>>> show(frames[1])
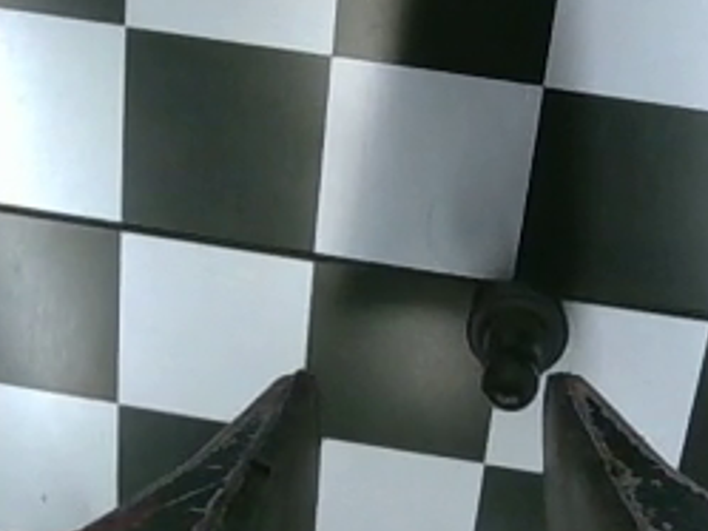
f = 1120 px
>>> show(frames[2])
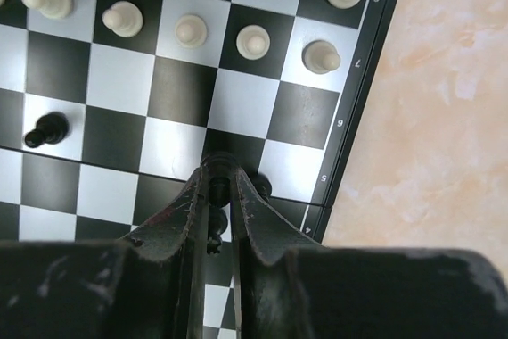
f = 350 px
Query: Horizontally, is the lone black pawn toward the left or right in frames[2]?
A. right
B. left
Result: B.
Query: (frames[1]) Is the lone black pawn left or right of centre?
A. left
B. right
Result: B.
